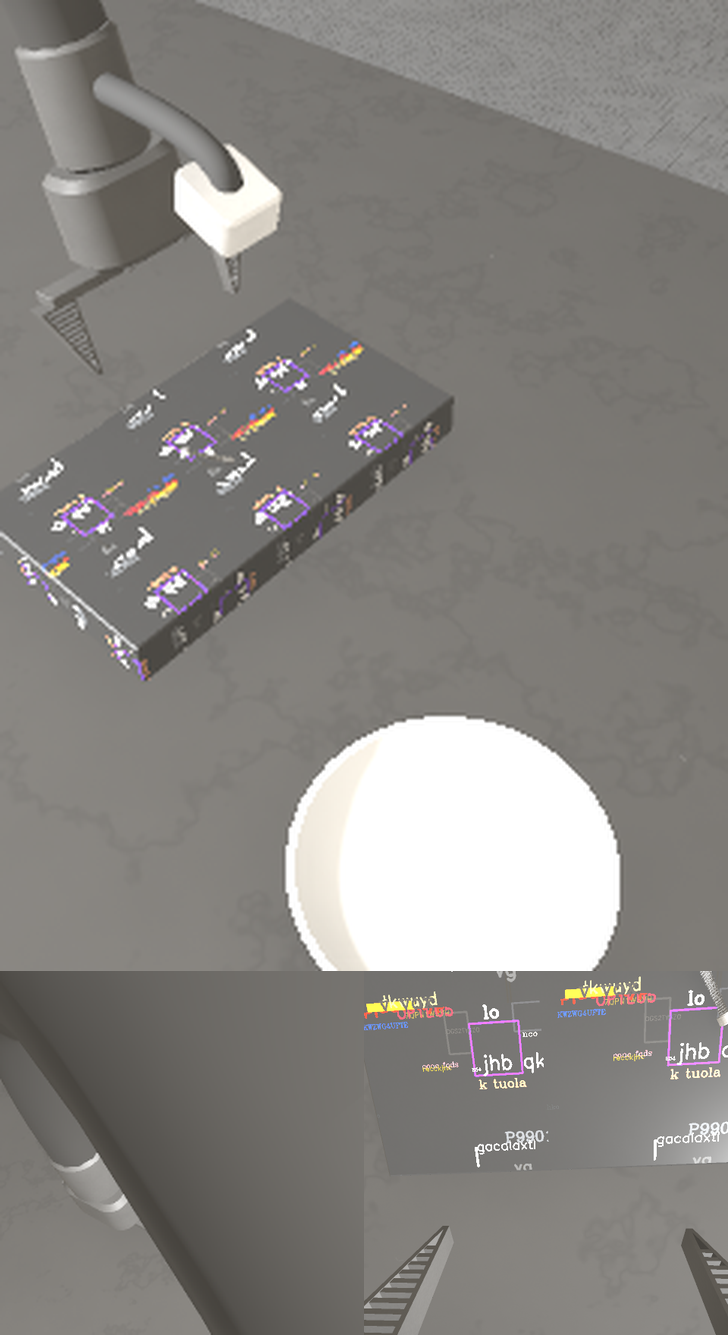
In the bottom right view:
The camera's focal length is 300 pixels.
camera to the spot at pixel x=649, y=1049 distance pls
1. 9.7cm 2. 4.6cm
1. 9.7cm

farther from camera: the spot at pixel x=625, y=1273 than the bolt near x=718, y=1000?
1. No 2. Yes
2. Yes

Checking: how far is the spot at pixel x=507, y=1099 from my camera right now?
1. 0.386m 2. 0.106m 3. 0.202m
2. 0.106m

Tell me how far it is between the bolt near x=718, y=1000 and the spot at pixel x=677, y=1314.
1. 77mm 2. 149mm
2. 149mm

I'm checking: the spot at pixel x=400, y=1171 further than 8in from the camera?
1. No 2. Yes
1. No

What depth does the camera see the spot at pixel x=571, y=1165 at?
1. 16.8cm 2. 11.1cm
2. 11.1cm

